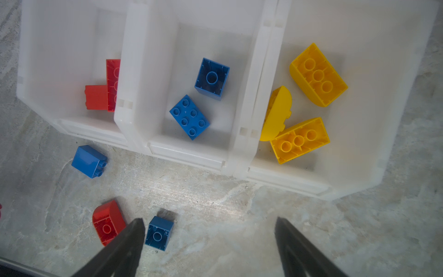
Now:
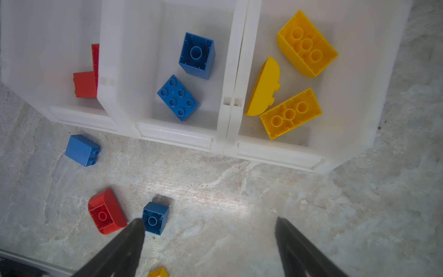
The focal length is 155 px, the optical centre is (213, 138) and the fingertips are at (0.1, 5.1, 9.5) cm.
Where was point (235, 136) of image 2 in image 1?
[247, 162]
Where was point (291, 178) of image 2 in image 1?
[296, 200]
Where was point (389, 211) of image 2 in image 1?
[388, 237]
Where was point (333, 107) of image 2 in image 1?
[341, 138]
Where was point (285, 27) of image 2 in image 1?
[298, 58]
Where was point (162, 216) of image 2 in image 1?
[168, 232]
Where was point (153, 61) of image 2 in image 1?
[167, 80]
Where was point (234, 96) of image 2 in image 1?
[251, 128]
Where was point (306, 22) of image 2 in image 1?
[318, 54]
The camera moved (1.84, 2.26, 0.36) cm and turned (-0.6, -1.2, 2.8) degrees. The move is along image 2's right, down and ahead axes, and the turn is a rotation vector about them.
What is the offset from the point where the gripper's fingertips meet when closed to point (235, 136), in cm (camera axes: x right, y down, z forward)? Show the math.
In image 1: (247, 162)
Lens distortion: small, but non-square pixels can throw off triangulation
Depth ≈ 15.8 cm
Right of the camera = (x − centre x) × depth / focal length = (235 − 213) × 15.8 / 155 = 2.2 cm
Down from the camera = (y − centre y) × depth / focal length = (136 − 138) × 15.8 / 155 = -0.2 cm
Offset = (right, down, depth) − fingertips = (2.2, -0.2, 15.8) − (0.1, 5.1, 9.5) = (2.1, -5.3, 6.3) cm
If I closed now, would that point be between the fingertips? no
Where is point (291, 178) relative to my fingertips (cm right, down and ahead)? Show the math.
In image 1: (296, 200)
Lens distortion: small, but non-square pixels can throw off triangulation
Depth ≈ 21.8 cm
Right of the camera ≈ 11.0 cm
Down from the camera ≈ 5.3 cm
Offset = (right, down, depth) − fingertips = (11.0, 5.3, 21.8) − (0.1, 5.1, 9.5) = (10.9, 0.2, 12.3) cm
If I closed now, would that point be between the fingertips? no
